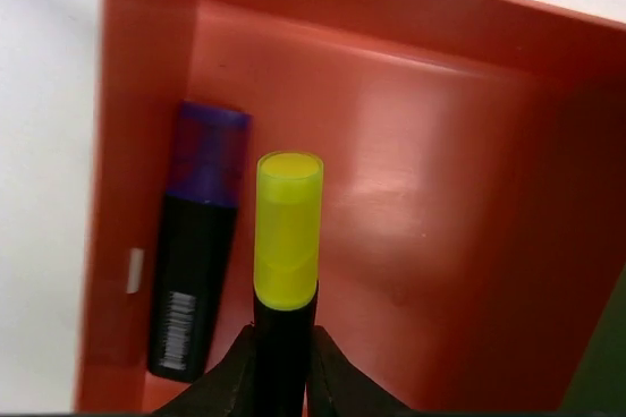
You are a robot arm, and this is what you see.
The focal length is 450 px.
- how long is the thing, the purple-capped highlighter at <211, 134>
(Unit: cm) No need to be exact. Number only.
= 10
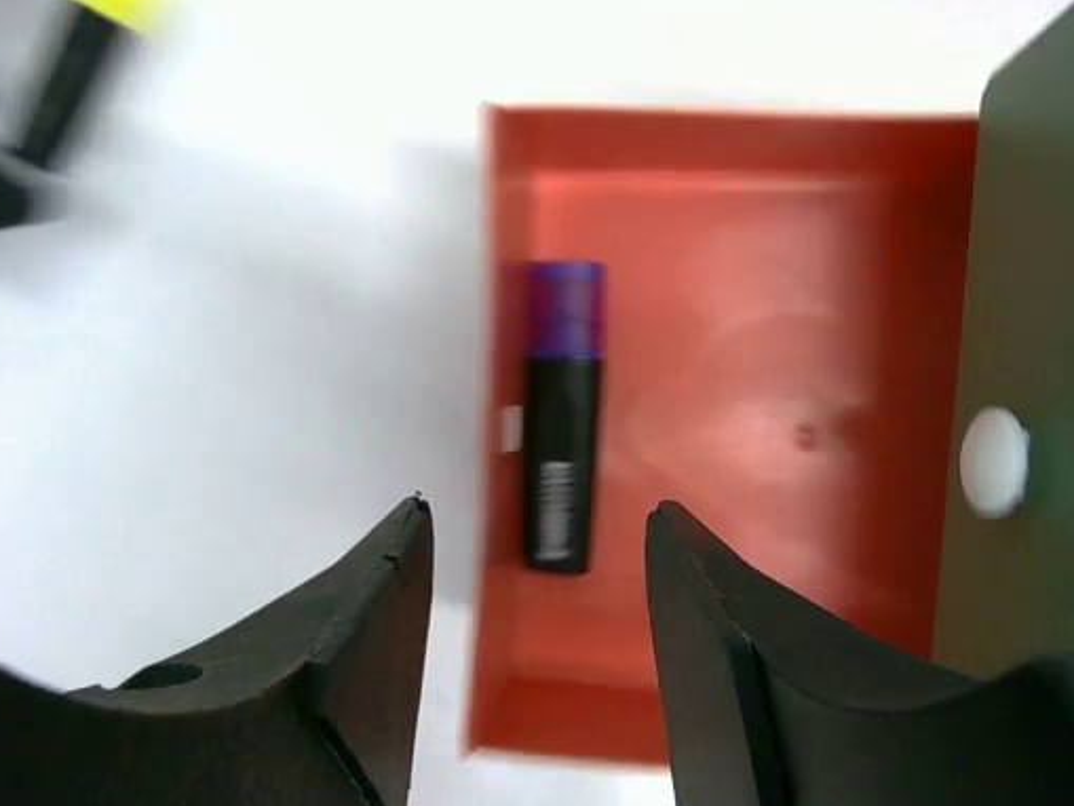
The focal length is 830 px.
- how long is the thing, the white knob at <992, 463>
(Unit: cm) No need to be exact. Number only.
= 2
